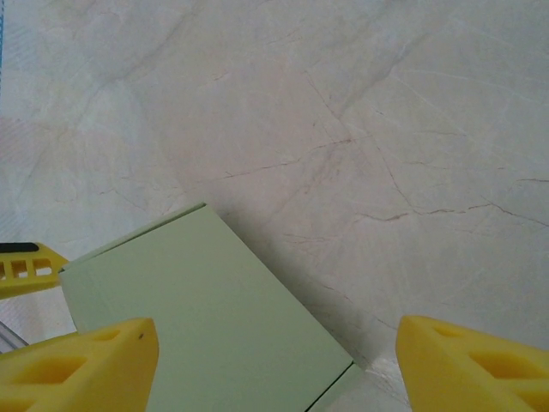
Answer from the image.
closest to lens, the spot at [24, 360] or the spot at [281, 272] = the spot at [24, 360]
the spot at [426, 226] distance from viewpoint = 17.9 centimeters
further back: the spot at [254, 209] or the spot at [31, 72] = the spot at [31, 72]
